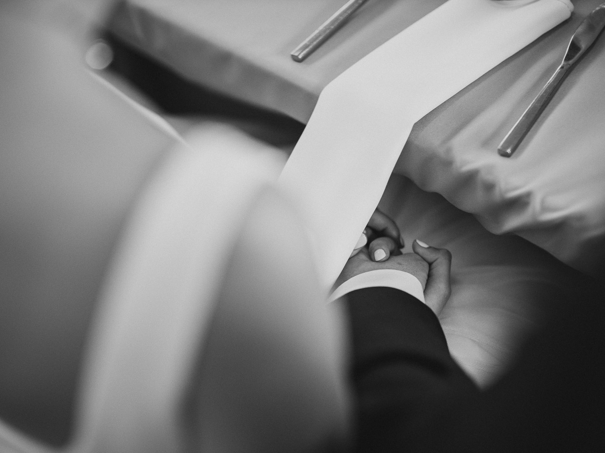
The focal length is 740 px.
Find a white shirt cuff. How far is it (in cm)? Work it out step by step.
Position in the image: (381, 281)
Edges: (332, 291), (420, 282)
Apparent size = sqrt((420 - 332)^2 + (291 - 282)^2) = 88 px
Actual size: about 9.3 cm
Distance from the camera = focal length * actual size / apparent size = 740 * 9.3 / 88 = 78.2 cm
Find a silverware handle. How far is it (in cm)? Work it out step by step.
Position in the image: (532, 113)
Edges: (501, 155), (566, 66)
Apparent size = sqrt((566 - 501)^2 + (155 - 66)^2) = 110 px
Actual size: about 10.5 cm
Distance from the camera = focal length * actual size / apparent size = 740 * 10.5 / 110 = 70.6 cm
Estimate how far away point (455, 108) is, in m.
0.732
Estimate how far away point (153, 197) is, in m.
0.426
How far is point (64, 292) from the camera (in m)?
0.434
